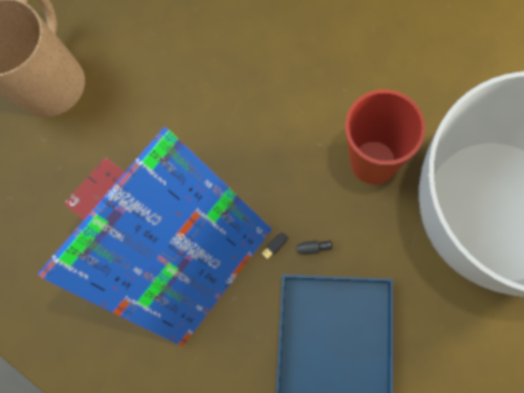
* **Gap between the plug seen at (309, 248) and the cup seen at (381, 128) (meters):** 0.07 m
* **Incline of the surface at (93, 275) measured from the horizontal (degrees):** 61 deg
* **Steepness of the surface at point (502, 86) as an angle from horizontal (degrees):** 88 deg
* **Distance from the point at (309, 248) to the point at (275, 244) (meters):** 0.03 m
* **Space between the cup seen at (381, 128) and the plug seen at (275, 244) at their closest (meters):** 0.09 m
